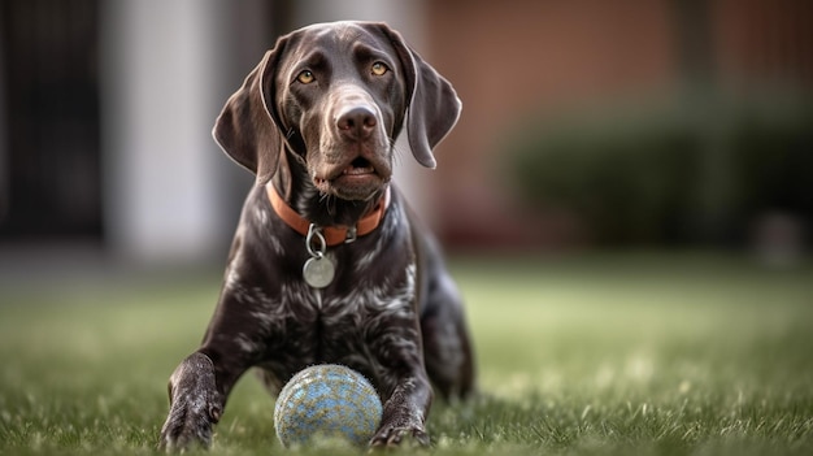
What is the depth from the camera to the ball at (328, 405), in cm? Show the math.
Edge pixels: (273, 409), (382, 409)
Actual size across the view ≈ 32.0 cm
Size in pixels = 382 - 273 = 109 px
Focal length ≈ 1060 px
Depth = focal length · actual size / size in pixels = 1060 · 32.0 / 109 = 311.2 cm
